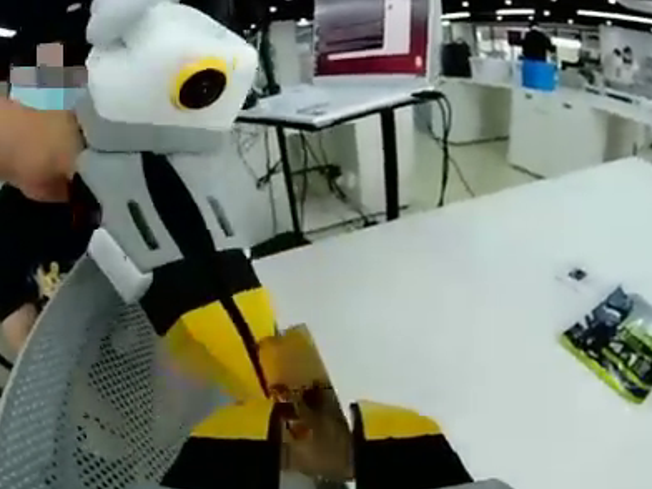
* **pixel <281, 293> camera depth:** 40.6cm
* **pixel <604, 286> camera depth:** 33.6cm
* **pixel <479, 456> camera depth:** 20.5cm
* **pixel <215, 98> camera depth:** 13.7cm
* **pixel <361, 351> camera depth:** 31.6cm
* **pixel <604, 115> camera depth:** 186.5cm
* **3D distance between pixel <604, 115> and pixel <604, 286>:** 250.9cm
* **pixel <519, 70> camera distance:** 243.9cm
